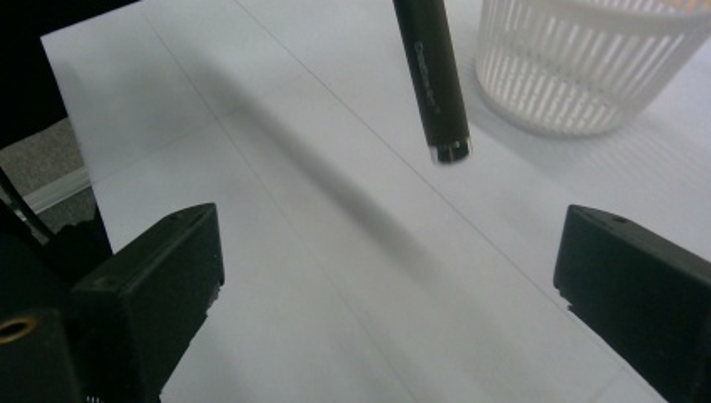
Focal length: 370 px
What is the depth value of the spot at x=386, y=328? 201 mm.
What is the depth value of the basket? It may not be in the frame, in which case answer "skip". 212 mm.
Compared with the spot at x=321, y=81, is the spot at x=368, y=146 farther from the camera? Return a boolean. False
